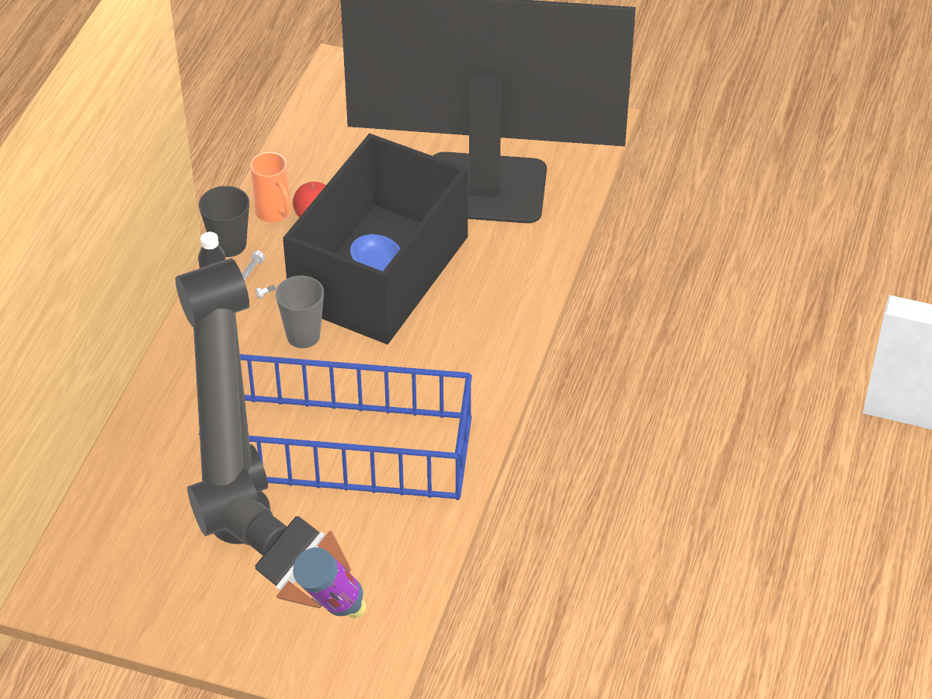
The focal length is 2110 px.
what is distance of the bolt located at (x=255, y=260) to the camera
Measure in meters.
3.78
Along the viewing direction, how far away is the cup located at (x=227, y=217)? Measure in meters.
3.82
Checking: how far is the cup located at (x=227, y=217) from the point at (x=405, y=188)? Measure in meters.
0.33
